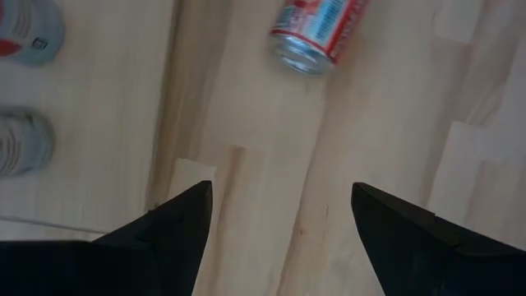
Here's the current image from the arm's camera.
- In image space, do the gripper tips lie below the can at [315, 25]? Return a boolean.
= true
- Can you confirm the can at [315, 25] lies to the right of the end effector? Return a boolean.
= true
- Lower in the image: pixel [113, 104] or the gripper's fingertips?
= the gripper's fingertips
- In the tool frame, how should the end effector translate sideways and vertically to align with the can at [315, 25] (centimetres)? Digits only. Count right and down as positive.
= 2.8, -7.6
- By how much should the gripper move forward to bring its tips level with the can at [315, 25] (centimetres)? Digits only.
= 12.9
